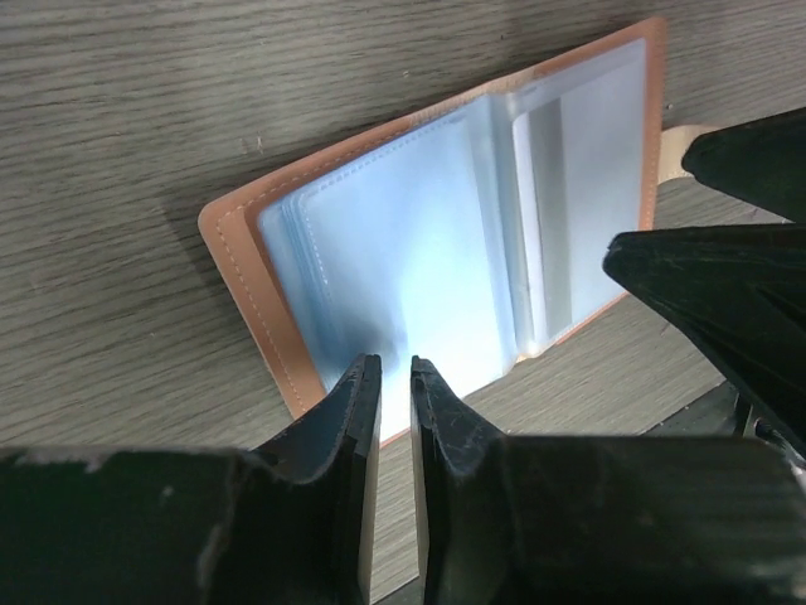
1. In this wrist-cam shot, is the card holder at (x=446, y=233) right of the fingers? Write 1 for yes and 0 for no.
1
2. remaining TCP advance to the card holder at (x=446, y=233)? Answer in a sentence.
Along the gripper's pointing direction, the card holder at (x=446, y=233) lies ahead of the fingertips by 2.7 cm.
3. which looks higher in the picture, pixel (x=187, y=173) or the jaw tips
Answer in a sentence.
Pixel (x=187, y=173) is higher in the picture.
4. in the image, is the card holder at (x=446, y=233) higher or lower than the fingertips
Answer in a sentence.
The card holder at (x=446, y=233) is higher in the image.
